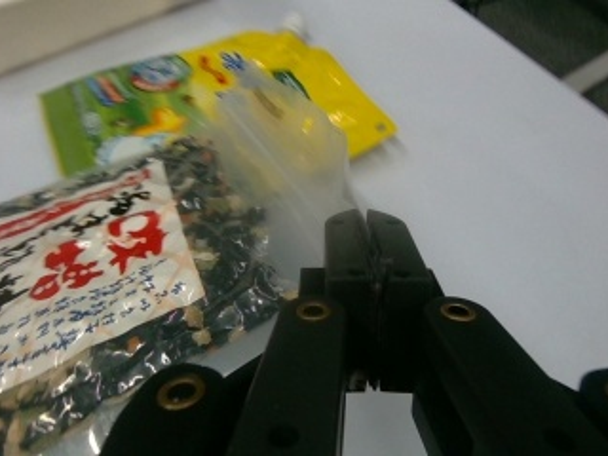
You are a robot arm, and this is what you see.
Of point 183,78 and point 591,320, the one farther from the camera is point 183,78.
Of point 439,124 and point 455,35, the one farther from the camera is point 455,35.
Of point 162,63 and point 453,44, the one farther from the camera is point 453,44.
